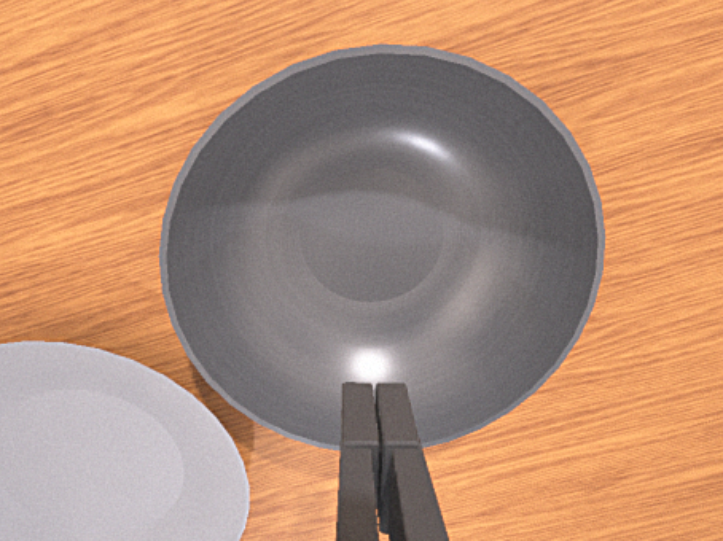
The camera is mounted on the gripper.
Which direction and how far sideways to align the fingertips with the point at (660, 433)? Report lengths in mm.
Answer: Should be 199 millimetres right.
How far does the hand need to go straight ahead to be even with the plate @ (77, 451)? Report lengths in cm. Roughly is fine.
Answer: 14 centimetres or so.
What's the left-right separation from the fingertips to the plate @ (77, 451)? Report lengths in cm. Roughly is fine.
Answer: Just about 17 centimetres left.
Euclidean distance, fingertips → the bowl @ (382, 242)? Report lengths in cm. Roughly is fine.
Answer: About 13 centimetres from the bowl @ (382, 242).
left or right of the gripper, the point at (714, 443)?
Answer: Right, that's it.
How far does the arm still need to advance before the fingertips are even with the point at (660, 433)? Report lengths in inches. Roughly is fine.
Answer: 6 inches in the pointing direction.
